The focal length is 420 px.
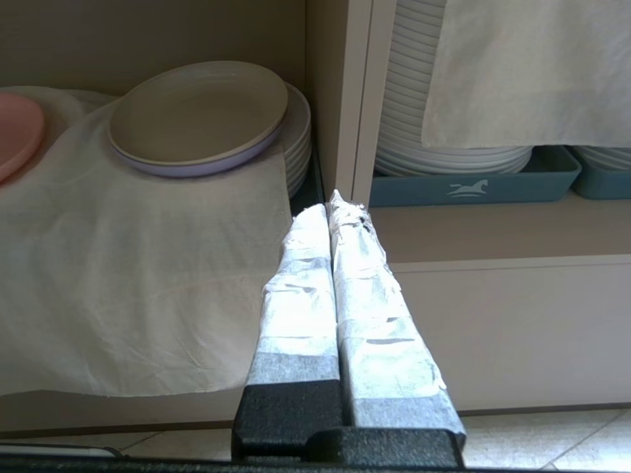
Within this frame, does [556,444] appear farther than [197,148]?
Yes

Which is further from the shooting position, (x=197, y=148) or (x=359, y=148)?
(x=197, y=148)

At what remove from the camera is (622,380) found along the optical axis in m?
0.640

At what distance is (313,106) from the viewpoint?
18.93 inches

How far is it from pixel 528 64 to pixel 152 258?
1.278ft

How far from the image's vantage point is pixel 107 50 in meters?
0.562

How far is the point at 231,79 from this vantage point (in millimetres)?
493

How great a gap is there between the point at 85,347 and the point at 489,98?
478mm

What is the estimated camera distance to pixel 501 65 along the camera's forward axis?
0.384m

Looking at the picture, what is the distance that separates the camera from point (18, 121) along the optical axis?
0.469 meters

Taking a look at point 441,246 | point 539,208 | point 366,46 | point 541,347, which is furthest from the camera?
point 541,347

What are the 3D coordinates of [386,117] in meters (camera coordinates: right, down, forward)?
(0.070, -0.119, 0.422)

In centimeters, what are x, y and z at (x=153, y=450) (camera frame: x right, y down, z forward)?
(-25.7, 34.1, 65.0)

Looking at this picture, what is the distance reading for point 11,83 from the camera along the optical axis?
578 mm

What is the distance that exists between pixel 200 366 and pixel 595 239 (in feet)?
1.475

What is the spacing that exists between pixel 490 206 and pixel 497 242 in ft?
0.187

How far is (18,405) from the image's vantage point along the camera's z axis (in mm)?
569

